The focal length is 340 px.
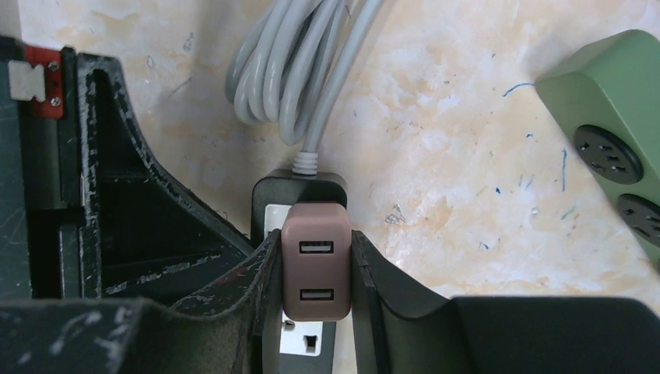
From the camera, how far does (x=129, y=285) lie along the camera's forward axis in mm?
120

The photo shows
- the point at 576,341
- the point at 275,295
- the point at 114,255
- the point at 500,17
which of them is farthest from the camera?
the point at 500,17

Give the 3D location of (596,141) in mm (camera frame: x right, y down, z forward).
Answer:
(131, -24, 164)

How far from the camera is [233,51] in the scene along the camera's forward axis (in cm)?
18.9

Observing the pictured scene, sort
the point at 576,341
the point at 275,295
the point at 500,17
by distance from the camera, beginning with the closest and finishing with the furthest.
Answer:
the point at 576,341 → the point at 275,295 → the point at 500,17

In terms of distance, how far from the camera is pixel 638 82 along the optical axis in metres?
0.14

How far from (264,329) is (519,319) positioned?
0.06 metres

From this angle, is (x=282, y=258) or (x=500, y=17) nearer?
(x=282, y=258)

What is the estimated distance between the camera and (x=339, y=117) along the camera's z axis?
7.60 inches

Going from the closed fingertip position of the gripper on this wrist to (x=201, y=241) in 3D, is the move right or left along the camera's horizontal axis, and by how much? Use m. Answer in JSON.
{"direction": "left", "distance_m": 0.050}

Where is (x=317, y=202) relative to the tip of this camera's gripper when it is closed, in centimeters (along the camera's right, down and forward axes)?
(-0.3, -1.4, 2.0)

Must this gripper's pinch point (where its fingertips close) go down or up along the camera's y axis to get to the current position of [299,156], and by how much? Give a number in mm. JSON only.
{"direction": "up", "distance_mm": 38}

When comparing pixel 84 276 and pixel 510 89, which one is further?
pixel 510 89

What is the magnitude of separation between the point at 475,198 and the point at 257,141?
132 mm

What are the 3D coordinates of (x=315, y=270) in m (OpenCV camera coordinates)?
(-0.006, 0.031, 0.127)

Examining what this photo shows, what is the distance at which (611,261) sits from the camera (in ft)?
0.66

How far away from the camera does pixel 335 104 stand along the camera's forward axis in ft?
0.63

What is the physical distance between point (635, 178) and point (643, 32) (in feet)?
0.21

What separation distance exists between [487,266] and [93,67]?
21.3 centimetres

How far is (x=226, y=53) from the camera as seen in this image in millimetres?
189

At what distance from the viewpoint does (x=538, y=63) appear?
185 millimetres

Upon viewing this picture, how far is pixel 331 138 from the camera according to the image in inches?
7.68

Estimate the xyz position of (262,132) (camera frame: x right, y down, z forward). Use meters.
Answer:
(-0.039, -0.033, 0.196)

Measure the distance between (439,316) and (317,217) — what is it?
0.296ft

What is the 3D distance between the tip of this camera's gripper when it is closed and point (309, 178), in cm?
3.5
